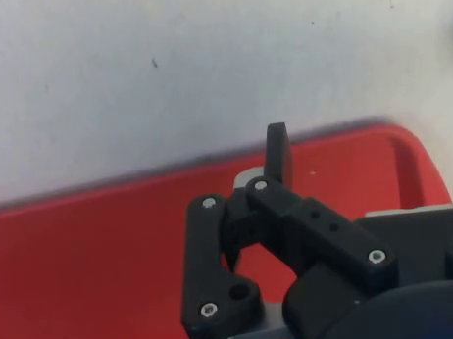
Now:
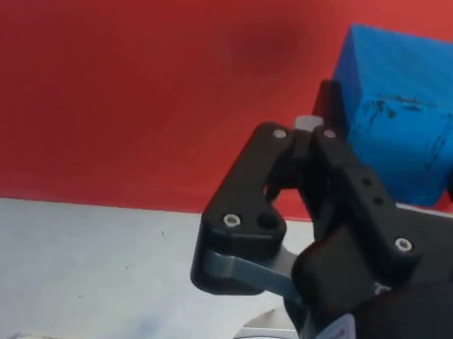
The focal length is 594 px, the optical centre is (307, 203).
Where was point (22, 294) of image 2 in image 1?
out of view
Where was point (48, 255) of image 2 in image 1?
out of view
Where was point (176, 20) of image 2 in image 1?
[153, 295]
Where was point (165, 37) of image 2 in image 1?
[151, 305]
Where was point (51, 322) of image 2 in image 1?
out of view
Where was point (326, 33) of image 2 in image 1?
[258, 266]
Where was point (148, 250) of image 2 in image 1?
out of view
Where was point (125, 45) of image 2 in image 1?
[130, 317]
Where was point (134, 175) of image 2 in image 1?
out of view
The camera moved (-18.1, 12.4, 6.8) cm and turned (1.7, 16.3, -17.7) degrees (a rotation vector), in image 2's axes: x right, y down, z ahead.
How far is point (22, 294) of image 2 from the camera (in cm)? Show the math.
Match in image 1: out of view, so can't triangulate
Depth ≈ 48.5 cm
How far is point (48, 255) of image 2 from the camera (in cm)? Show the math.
Match in image 1: out of view, so can't triangulate
Depth ≈ 45.5 cm
